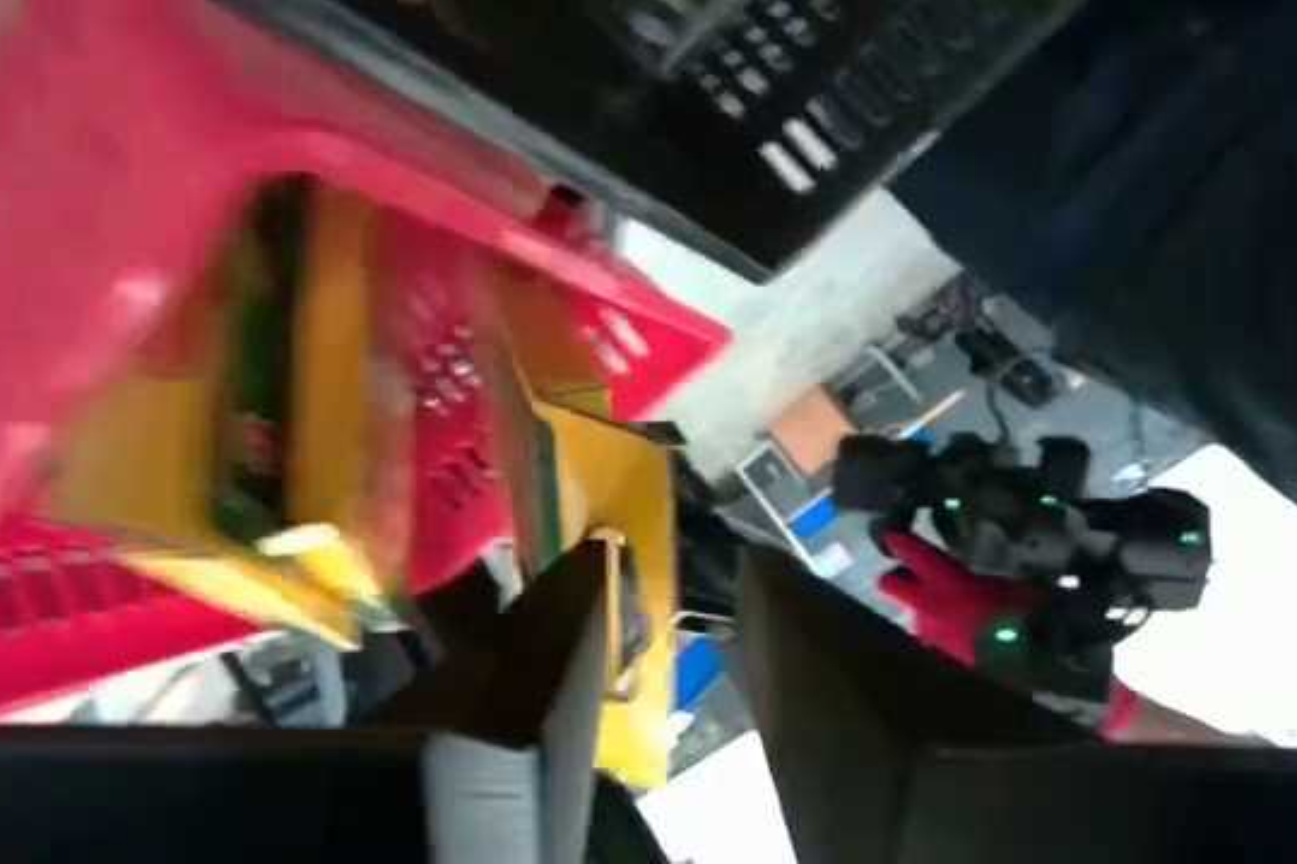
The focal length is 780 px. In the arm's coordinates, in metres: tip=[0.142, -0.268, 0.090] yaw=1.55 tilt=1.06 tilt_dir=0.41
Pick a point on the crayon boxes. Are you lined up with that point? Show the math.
Crayon boxes: at (277, 410)
Going straight down, the gripper lands at: (595, 479)
Offset right in the picture ~ -0.030 m
Offset up in the picture ~ 0.009 m
Picture right, in the arm's axes = (cos(yaw), sin(yaw)) = (cos(1.55), sin(1.55)) = (0.021, 1.000)
Picture up, in the arm's axes = (-sin(yaw), cos(yaw)) = (-1.000, 0.021)
Move = offset right * picture right + offset up * picture up = -0.030 * (0.021, 1.000) + 0.009 * (-1.000, 0.021) = (-0.010, -0.030) m
New position = tip + move = (0.142, -0.268) + (-0.010, -0.030) = (0.132, -0.298) m
Length of the move = sqrt((-0.010)**2 + (-0.030)**2) = 0.032 m
Lined up (within 0.02 m)? 0.032 >= 0.02, so no
